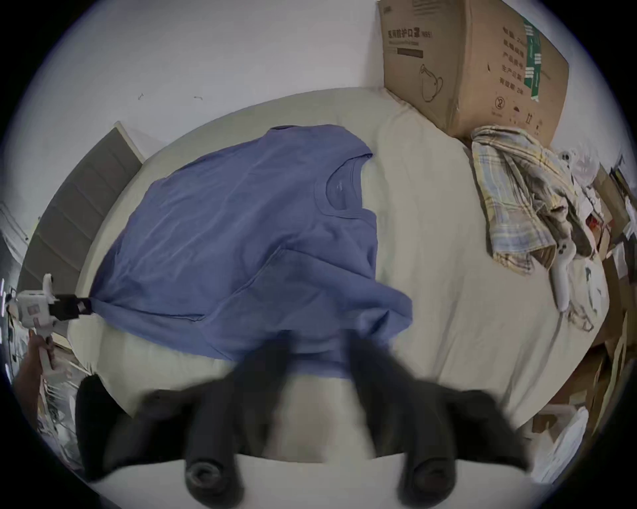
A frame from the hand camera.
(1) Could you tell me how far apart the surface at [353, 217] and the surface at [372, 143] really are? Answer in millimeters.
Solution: Around 214 millimeters.
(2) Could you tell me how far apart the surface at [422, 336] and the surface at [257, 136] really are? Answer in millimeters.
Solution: Around 578 millimeters.
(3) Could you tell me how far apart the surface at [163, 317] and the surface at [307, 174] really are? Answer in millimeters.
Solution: Around 319 millimeters.
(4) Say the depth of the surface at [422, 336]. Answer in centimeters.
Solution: 16.3 centimeters, roughly.
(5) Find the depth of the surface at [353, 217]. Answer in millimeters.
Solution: Maybe 245 millimeters.
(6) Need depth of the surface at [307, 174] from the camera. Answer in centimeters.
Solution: Looks like 29.1 centimeters.
